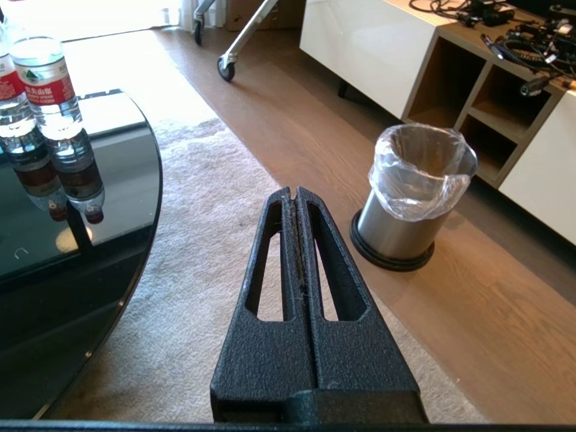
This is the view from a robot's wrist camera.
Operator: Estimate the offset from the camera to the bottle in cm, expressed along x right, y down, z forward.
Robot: (-28.1, -22.3, 48.9)
